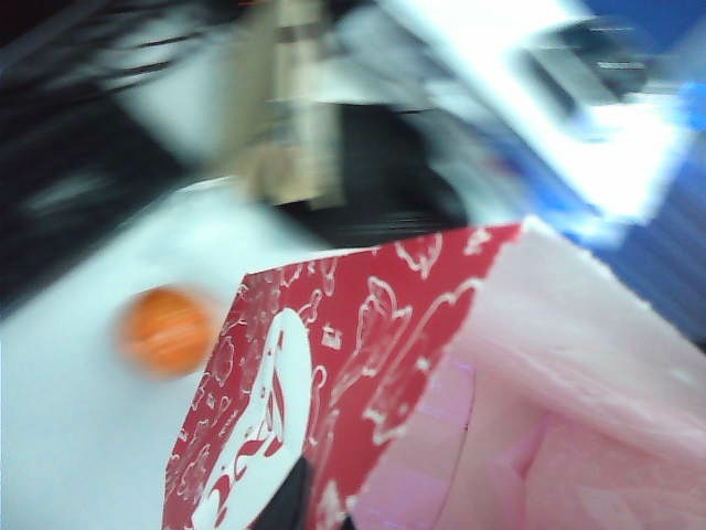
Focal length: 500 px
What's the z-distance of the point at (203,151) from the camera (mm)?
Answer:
Depth: 537 millimetres.
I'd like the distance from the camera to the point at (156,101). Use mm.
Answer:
The point at (156,101) sits about 556 millimetres away.
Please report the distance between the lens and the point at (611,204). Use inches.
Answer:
Somewhere near 25.2 inches.
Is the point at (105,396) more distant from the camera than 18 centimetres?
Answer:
yes
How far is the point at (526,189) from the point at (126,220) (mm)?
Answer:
It comes to 480 millimetres.
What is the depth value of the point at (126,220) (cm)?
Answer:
Maybe 46.1 centimetres.
